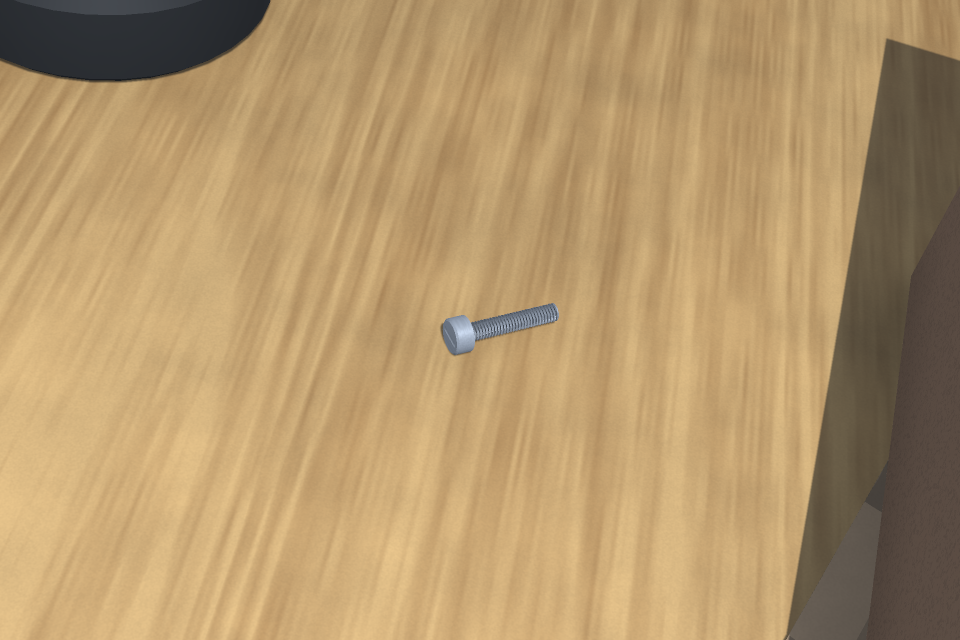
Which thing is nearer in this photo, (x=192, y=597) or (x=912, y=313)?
(x=192, y=597)

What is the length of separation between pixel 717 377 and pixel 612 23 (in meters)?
0.179

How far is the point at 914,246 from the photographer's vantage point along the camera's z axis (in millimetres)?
521

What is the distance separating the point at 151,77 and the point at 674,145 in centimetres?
18.7

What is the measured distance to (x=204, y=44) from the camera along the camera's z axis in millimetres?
515

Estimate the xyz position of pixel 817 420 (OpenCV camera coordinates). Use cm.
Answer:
(10.5, 3.1, 45.9)

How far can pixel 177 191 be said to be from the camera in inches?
18.97

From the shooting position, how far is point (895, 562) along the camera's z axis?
401 millimetres

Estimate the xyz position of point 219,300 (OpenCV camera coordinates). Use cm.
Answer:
(-8.0, -0.6, 45.3)

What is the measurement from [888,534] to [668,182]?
0.520 ft

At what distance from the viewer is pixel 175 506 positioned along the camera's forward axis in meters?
0.402

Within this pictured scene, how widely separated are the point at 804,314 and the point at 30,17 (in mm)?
273

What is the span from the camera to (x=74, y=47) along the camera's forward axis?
0.496m

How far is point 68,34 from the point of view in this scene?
0.492m

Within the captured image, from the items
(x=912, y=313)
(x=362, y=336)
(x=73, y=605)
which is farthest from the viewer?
(x=912, y=313)

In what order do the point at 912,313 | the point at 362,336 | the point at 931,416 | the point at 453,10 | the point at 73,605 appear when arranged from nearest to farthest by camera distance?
the point at 73,605
the point at 931,416
the point at 362,336
the point at 912,313
the point at 453,10

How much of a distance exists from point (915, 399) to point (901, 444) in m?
0.014

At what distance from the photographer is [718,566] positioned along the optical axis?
41.7 centimetres

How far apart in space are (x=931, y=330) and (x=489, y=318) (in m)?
0.134

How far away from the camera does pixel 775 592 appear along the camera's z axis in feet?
1.358

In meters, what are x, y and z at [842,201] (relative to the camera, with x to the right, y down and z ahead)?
(0.130, -0.042, 0.531)

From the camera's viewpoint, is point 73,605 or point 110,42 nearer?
point 73,605

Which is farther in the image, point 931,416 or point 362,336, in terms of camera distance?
point 362,336
